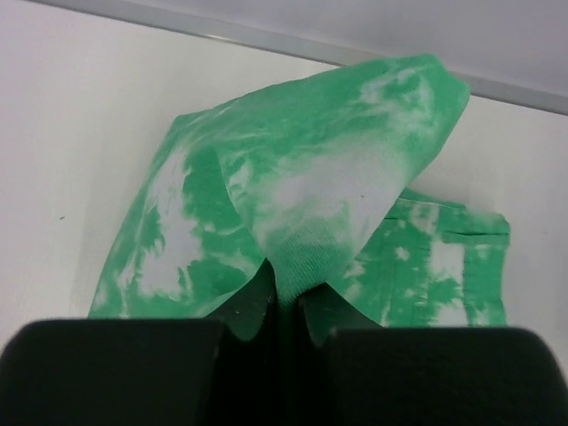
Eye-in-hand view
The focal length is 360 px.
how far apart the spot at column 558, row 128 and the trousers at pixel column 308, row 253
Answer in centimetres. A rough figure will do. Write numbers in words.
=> forty-seven centimetres
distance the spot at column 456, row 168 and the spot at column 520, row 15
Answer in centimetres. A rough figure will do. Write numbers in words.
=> sixteen centimetres
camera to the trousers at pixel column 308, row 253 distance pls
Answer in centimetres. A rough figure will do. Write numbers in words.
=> ten centimetres
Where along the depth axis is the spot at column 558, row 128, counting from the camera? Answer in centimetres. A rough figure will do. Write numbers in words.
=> forty-two centimetres
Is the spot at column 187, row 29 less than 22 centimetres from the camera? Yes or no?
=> no
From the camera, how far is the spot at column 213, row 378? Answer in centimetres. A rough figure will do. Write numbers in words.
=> three centimetres
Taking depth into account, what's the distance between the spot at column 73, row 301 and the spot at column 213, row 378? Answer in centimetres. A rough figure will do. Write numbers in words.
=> forty centimetres
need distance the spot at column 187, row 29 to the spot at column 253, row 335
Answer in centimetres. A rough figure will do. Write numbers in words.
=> forty-three centimetres
